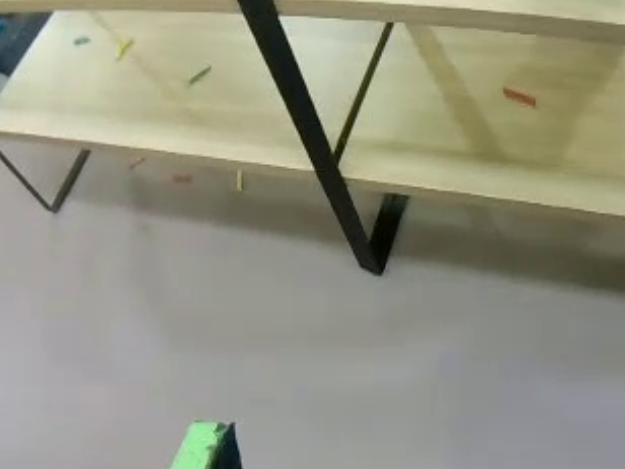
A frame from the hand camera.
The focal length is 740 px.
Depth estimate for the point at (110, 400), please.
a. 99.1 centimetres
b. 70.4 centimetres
b.
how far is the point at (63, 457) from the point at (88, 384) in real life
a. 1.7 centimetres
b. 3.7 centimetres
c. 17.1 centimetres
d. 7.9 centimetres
d.
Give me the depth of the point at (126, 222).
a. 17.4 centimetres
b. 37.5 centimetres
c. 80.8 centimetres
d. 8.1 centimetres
c.
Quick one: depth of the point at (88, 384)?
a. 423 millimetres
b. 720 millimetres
b.
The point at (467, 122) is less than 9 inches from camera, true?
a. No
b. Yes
a.
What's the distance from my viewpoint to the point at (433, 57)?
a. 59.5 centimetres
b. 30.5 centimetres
a.
